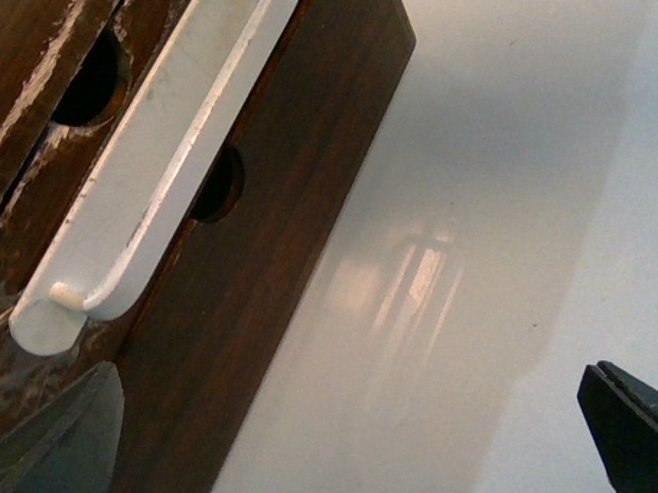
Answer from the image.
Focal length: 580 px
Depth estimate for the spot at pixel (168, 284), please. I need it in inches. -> About 9.9 in
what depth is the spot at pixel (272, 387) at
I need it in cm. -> About 34.9 cm
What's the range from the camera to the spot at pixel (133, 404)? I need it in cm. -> About 25.2 cm
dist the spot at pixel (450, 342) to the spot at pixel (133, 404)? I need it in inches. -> About 6.6 in
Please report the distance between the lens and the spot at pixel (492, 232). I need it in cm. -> About 33.2 cm
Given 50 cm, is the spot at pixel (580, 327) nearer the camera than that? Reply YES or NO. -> YES
